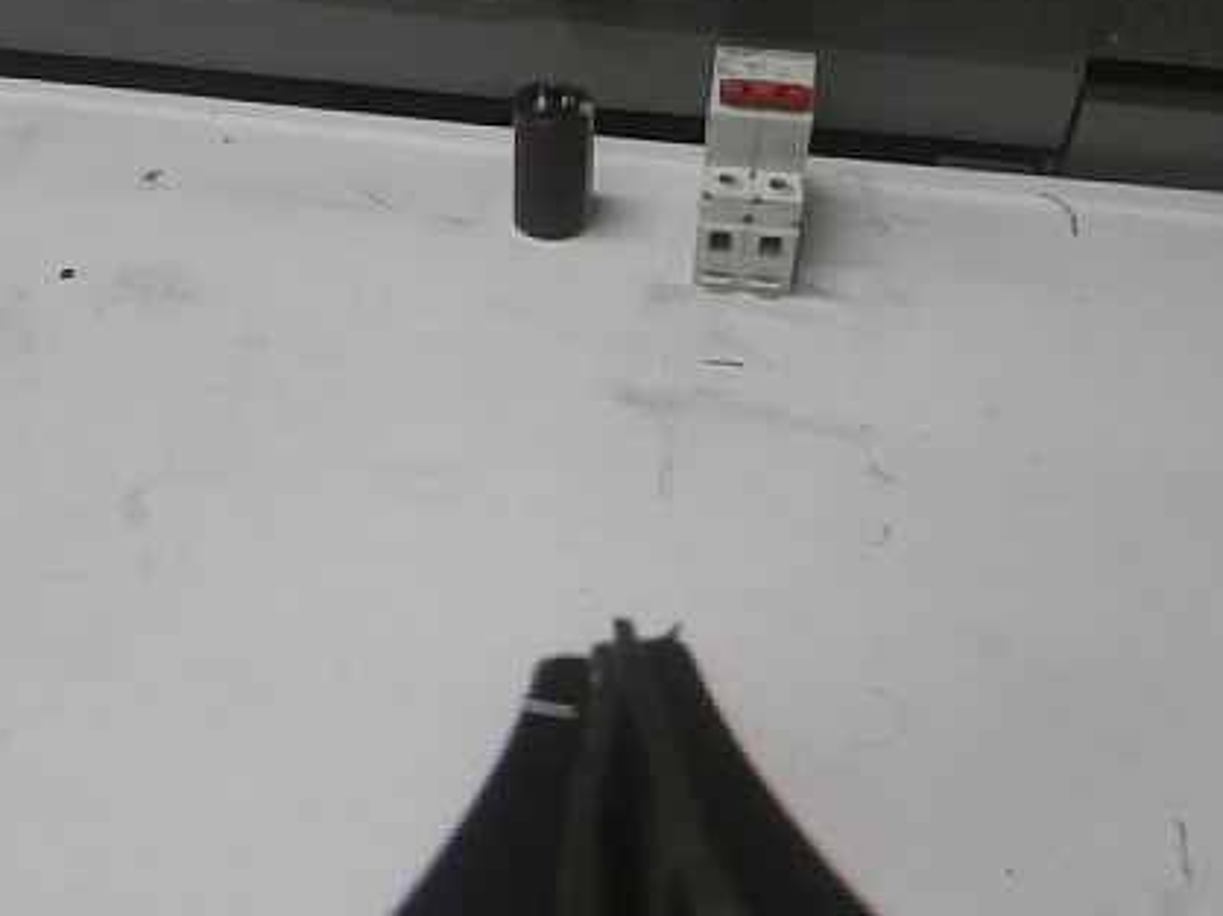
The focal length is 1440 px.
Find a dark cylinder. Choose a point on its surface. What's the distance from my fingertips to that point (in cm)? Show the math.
Where the fingertips would meet: at (630, 762), depth ≈ 11.7 cm
Dark cylinder: at (554, 115), depth ≈ 50.7 cm
Forward = object depth - fingertip depth = 50.7 - 11.7 = 39.0 cm
Right of the fingertips ≈ -1.7 cm
Down from the fingertips ≈ -12.1 cm
Total distance = sqrt(forward^2 + right^2 + down^2) = sqrt(39.0^2 + (-1.7)^2 + (-12.1)^2) = 40.9 cm
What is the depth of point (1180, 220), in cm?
56.0
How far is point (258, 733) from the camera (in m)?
0.37
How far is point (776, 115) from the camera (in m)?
0.48
